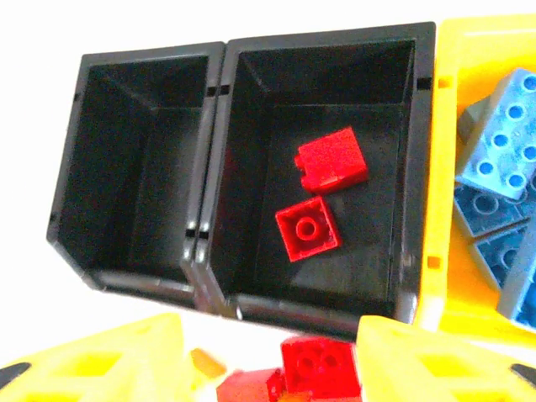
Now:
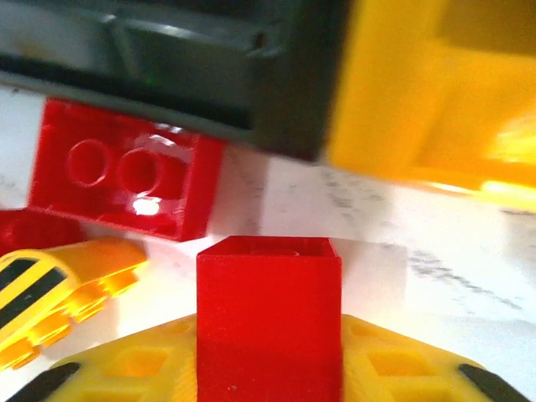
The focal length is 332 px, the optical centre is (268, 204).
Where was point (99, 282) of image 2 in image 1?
out of view
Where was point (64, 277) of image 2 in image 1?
out of view
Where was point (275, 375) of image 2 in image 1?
out of view
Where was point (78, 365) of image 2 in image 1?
on the gripper
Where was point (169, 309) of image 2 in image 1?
out of view
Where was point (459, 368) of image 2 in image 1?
on the gripper
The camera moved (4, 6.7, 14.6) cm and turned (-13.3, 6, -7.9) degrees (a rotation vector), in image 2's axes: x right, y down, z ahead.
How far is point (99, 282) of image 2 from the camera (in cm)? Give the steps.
Match in image 1: out of view, so can't triangulate
Estimated depth ≈ 9.4 cm
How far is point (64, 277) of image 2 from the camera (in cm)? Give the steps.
Match in image 1: out of view, so can't triangulate
Estimated depth ≈ 8.3 cm
